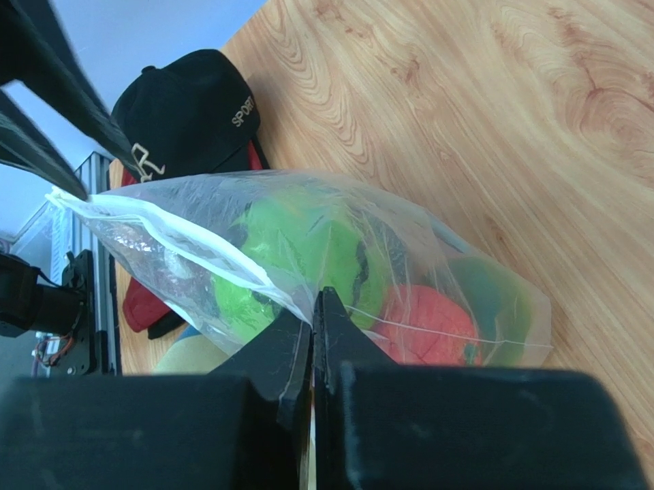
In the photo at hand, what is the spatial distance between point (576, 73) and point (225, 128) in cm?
31.8

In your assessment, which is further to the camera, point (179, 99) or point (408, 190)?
point (179, 99)

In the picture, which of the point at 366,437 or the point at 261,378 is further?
the point at 261,378

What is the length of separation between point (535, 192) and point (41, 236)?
0.818m

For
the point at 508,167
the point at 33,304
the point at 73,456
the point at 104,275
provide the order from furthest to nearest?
the point at 104,275 → the point at 33,304 → the point at 508,167 → the point at 73,456

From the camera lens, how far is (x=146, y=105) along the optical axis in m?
0.443

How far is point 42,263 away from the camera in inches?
29.19

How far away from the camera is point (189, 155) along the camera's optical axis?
447 millimetres

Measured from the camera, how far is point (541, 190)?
1.023 feet

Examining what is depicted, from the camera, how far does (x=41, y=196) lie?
0.804 metres

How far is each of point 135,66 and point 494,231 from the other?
0.605 metres

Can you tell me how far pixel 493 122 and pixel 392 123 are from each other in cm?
9.4

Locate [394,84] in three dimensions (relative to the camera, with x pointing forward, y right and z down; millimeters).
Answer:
(421, 64, -154)

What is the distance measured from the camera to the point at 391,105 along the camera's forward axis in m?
0.414

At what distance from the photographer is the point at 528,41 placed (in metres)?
0.353

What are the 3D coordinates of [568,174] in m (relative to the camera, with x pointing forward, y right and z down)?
(0.305, 0.166, -0.048)

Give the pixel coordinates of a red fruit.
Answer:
(420, 321)

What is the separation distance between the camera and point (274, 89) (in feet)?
1.733
